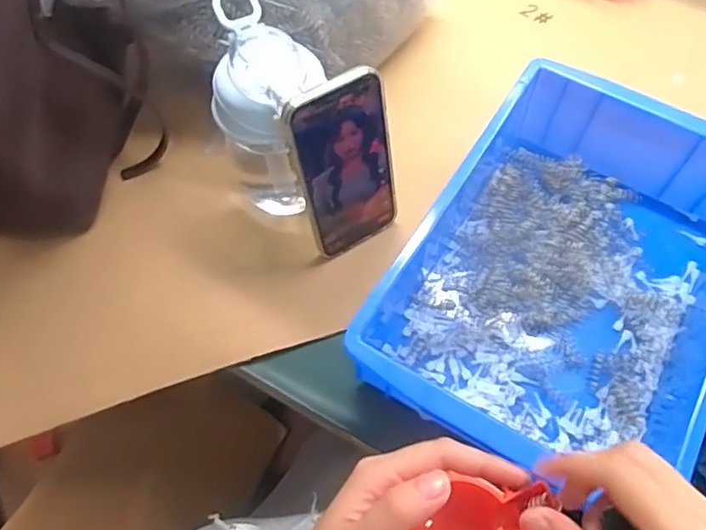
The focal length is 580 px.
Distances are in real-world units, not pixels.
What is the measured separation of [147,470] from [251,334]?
0.217 metres

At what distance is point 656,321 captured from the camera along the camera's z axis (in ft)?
1.398

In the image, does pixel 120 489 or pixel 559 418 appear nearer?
pixel 559 418

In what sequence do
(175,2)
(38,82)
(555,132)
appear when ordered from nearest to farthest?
(38,82) < (175,2) < (555,132)

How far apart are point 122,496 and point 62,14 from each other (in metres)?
0.422

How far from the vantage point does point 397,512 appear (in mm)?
253

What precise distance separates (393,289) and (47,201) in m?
0.264

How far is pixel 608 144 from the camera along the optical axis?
47.3 centimetres

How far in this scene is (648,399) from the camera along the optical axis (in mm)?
401

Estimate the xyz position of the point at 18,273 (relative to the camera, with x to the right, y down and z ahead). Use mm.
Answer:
(-265, 7, 474)

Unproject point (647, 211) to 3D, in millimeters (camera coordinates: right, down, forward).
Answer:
(248, -45, 479)

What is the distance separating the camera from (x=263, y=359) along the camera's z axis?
1.448 feet

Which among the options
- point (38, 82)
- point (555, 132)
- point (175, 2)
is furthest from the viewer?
point (555, 132)

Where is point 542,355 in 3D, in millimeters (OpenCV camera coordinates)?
(140, 67, 424)

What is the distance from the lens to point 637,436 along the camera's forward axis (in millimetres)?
383

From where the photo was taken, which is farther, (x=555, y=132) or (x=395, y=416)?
(x=555, y=132)

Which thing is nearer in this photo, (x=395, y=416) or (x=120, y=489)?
(x=395, y=416)

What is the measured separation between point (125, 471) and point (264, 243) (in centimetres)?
25.3

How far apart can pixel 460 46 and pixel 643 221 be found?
26.9cm

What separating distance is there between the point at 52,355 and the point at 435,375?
0.928ft

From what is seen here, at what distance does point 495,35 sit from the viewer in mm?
622

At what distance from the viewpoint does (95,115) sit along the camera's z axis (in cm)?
47.0

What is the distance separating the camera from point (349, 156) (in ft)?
1.352
